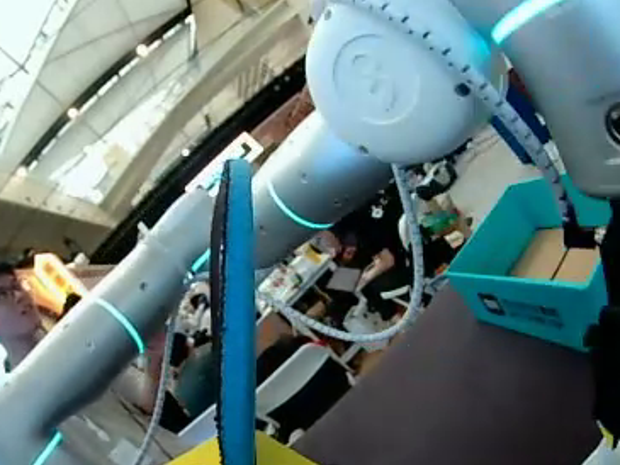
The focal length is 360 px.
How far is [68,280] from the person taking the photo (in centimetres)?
411.0

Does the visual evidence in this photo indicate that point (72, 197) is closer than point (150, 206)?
Yes

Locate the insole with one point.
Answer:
[236,324]

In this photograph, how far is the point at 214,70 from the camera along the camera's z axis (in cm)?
641.8

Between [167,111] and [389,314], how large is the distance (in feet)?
19.946

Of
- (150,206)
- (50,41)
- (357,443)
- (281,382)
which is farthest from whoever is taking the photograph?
(150,206)

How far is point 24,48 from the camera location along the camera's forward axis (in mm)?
3061

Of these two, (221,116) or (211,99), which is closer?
(211,99)

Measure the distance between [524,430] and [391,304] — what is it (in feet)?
5.836

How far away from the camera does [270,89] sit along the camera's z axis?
25.062ft

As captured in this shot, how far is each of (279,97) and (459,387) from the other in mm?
7871

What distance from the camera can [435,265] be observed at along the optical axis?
1.902m

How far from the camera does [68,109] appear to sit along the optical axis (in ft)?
14.719

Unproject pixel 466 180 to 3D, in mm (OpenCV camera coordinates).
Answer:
(1869, -676, 3976)

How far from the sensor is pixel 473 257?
0.723m

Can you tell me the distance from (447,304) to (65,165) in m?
6.318

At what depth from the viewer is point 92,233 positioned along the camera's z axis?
21.688ft

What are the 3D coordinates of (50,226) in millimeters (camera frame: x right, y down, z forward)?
(-4707, -323, 5356)
